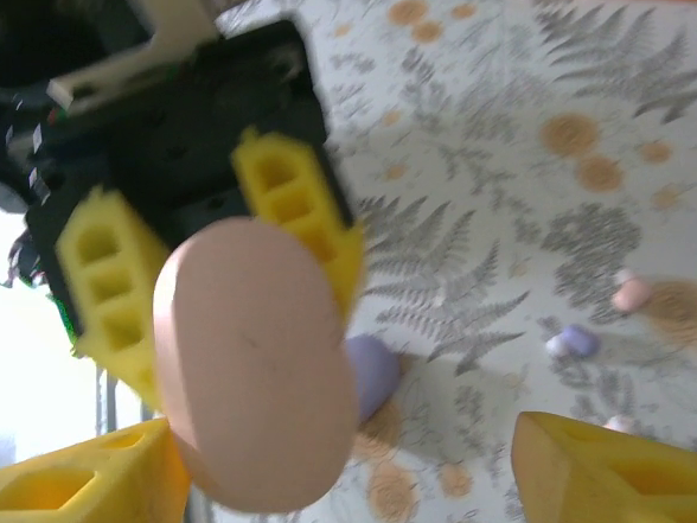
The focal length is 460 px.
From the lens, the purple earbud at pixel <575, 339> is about 265 millimetres away.
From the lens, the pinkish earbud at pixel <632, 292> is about 267 millimetres away.
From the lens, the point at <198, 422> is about 79 millimetres away.
